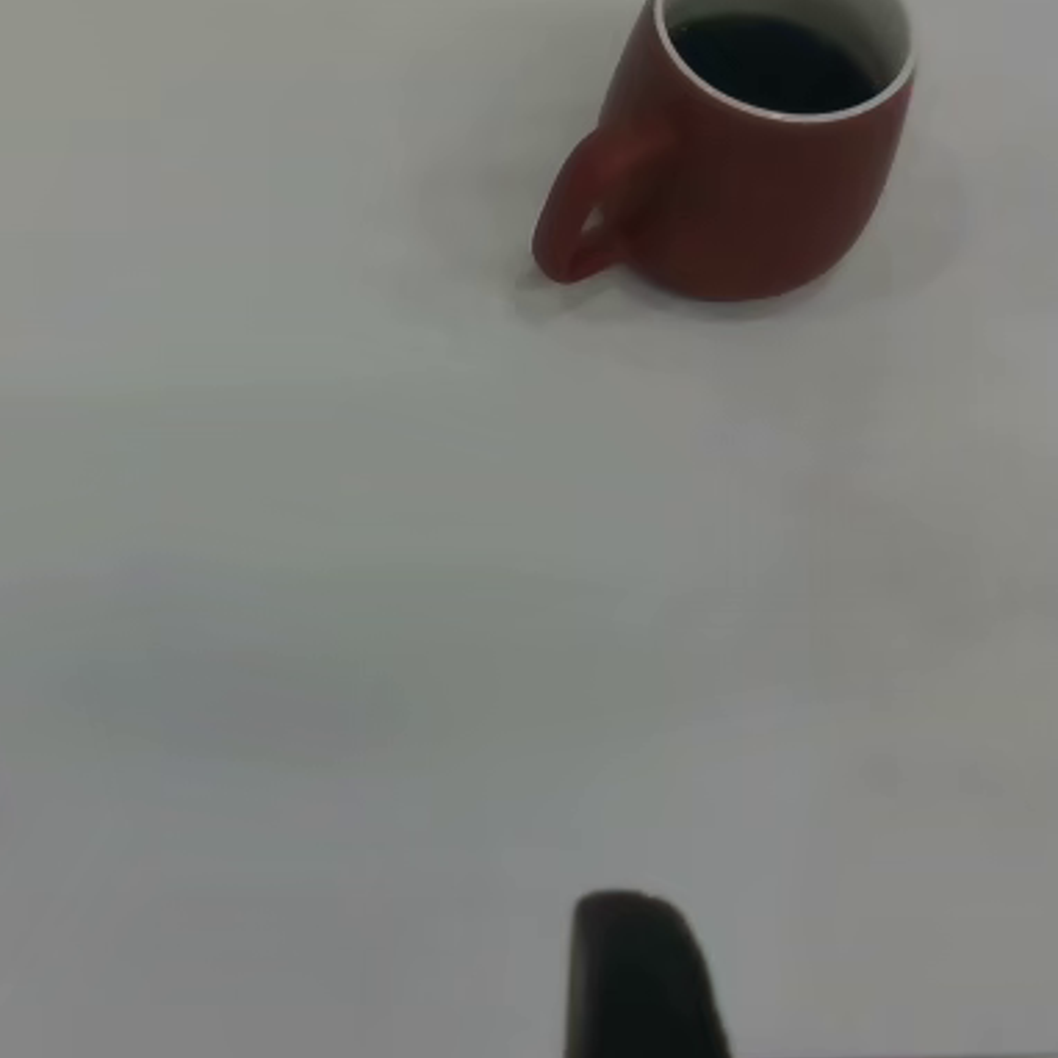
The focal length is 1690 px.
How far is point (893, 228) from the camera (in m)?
0.582
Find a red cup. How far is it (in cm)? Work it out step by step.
Position in the image: (729, 198)
Edge pixels: (617, 71), (876, 204)
Span in the image = sqrt((876 - 617)^2 + (204 - 71)^2) = 291 px
Actual span: about 9.1 cm
Depth = focal length * actual span / span in the image = 1690 * 9.1 / 291 = 52.8 cm
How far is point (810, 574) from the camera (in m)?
0.524
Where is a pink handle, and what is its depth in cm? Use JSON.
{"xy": [619, 156], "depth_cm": 50.6}
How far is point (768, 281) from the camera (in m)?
0.549
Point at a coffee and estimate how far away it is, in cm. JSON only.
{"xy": [771, 65], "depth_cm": 53.1}
